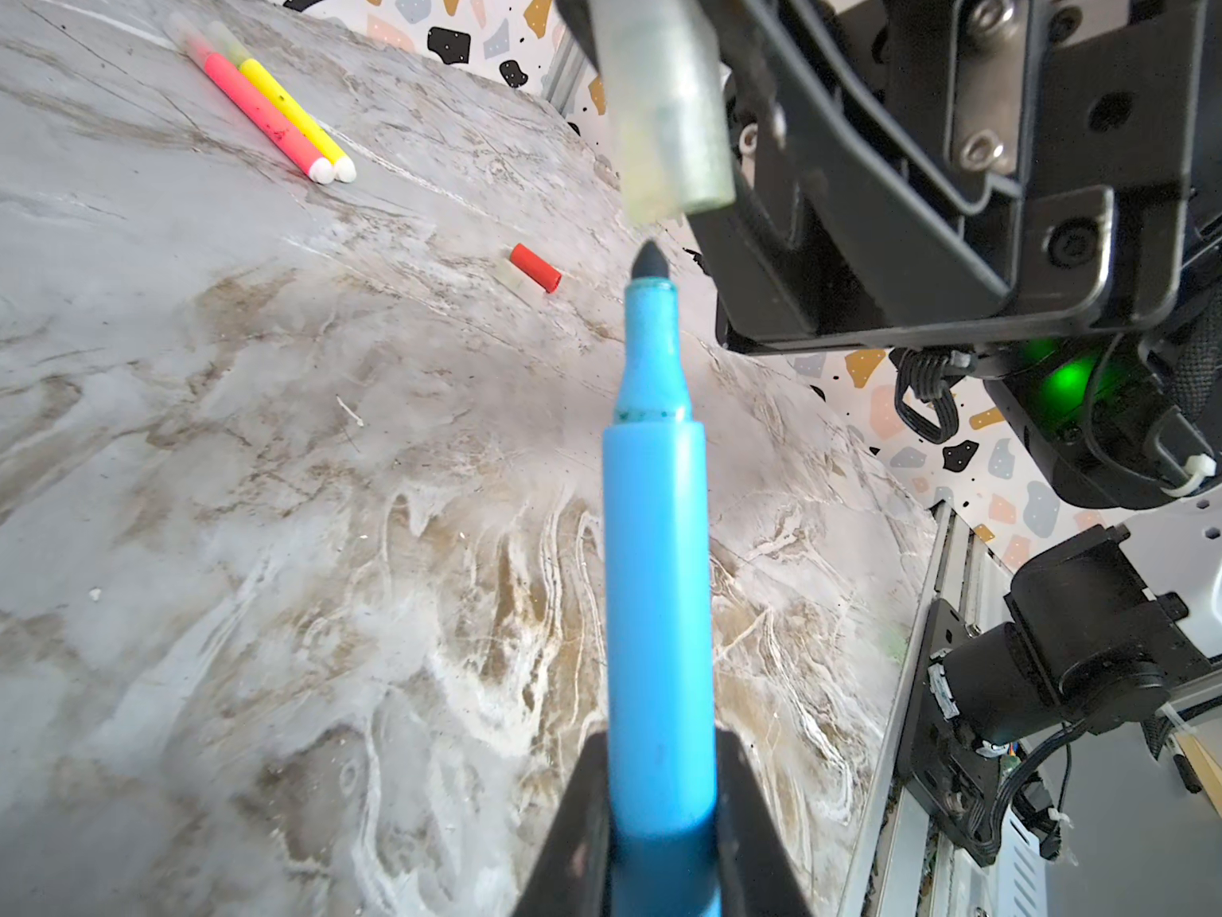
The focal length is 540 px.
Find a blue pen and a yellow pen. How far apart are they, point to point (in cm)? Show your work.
Blue pen: pixel (662, 759), depth ~ 6.5 cm
Yellow pen: pixel (248, 66), depth ~ 34.9 cm
Offset in the image plane ~ 38.7 cm
Depth offset = 34.9 - 6.5 = 28.4 cm
Straight-line distance = sqrt(offset in the image plane**2 + depth offset**2) = sqrt(38.7**2 + 28.4**2) = 48.0 cm
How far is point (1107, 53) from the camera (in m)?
0.098
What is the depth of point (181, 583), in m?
0.177
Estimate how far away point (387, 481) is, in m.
0.242
